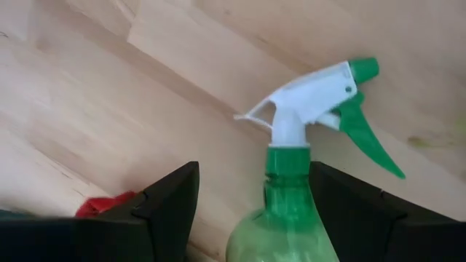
Query: I'm aiming for the green spray bottle: left or right from here?
Result: right
